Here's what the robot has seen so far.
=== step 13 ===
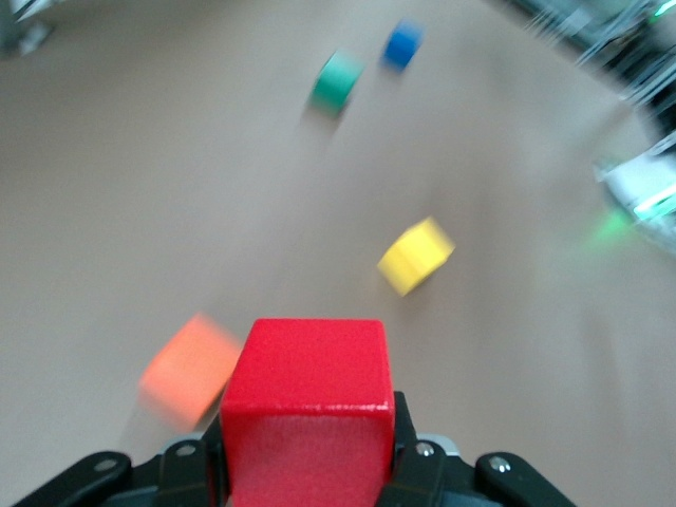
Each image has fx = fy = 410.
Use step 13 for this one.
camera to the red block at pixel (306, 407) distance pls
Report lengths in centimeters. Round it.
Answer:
11 cm.
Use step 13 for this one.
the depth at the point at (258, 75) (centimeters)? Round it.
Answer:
59 cm.
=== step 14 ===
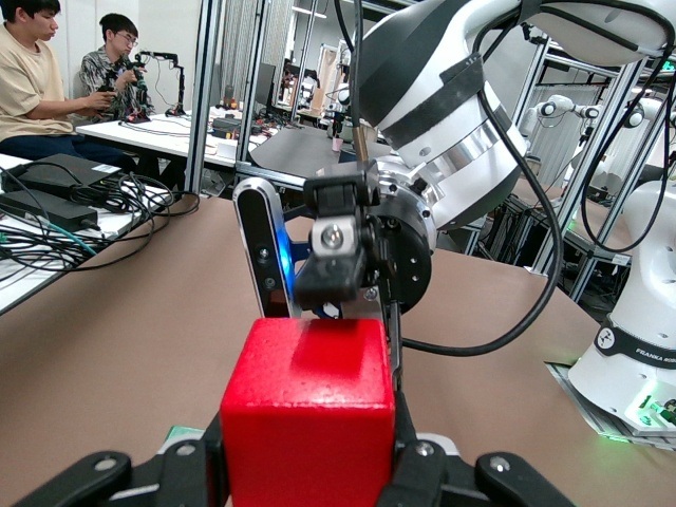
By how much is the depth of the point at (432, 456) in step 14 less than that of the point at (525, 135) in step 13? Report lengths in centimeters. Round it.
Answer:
76 cm.
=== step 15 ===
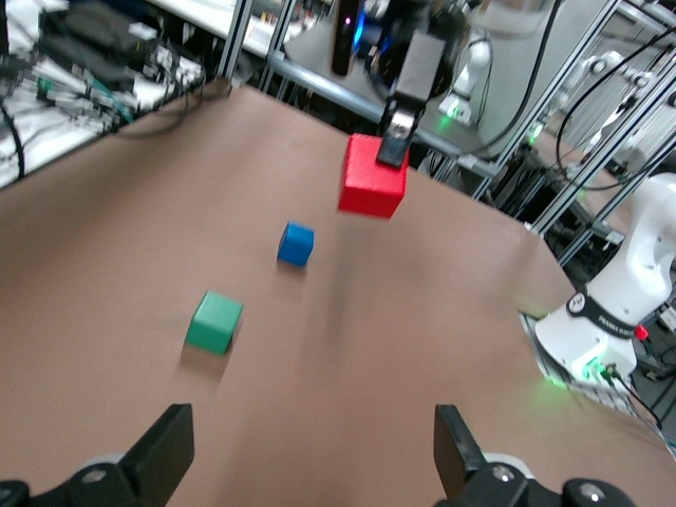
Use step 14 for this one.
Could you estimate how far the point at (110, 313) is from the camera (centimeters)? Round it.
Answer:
65 cm.
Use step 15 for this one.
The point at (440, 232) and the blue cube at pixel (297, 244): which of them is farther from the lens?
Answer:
The point at (440, 232).
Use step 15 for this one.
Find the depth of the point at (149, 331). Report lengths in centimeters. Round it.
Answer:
49 cm.
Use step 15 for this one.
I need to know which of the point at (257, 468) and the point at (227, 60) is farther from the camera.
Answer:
The point at (227, 60).
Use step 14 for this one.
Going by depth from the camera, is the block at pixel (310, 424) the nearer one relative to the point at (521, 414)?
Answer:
Yes.
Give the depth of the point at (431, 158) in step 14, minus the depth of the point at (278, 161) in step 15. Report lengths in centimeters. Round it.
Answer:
-67 cm.
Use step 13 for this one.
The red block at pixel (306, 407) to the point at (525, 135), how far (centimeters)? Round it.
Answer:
91 cm.
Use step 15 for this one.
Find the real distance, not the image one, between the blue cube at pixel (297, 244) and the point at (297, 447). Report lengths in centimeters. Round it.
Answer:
33 cm.
